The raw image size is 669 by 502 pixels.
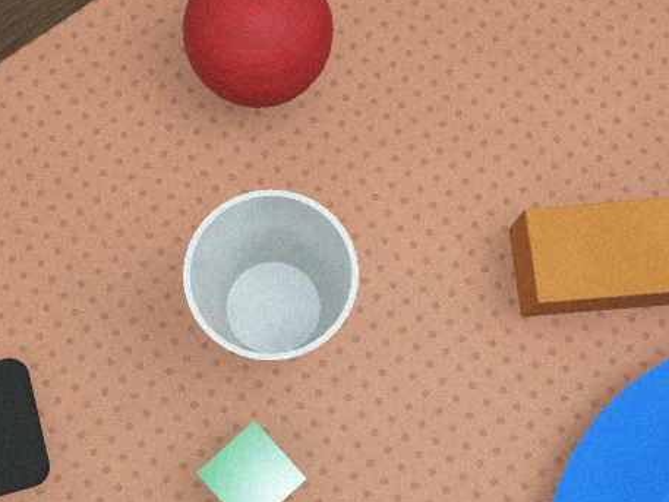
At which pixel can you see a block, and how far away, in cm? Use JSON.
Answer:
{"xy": [663, 251], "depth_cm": 52.2}

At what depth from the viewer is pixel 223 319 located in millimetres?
522

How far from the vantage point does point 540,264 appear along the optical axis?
1.698ft

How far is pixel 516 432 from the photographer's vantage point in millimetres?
533

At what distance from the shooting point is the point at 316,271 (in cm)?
52.8

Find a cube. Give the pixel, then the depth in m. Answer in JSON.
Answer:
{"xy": [251, 476], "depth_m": 0.482}

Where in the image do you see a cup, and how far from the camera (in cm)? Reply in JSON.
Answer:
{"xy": [271, 274], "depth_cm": 54.5}

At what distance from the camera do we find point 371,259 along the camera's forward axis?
554mm

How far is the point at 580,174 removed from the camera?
0.57m

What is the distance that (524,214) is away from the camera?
0.53 m
